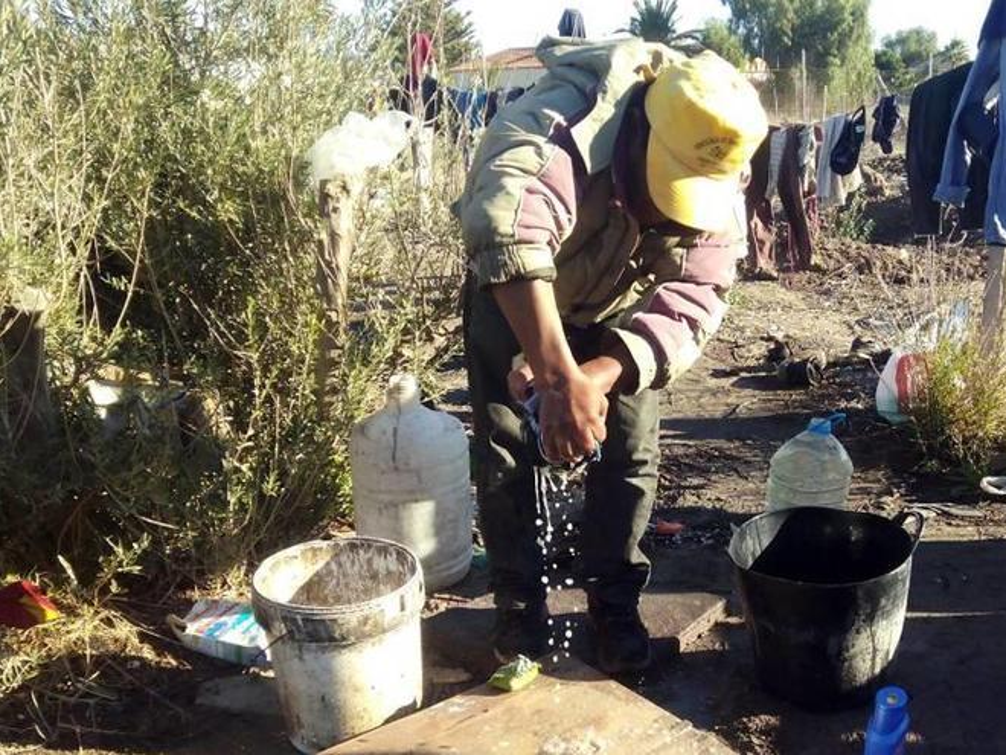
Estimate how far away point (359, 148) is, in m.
3.459
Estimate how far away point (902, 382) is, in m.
5.203
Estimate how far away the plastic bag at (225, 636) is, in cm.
310.5
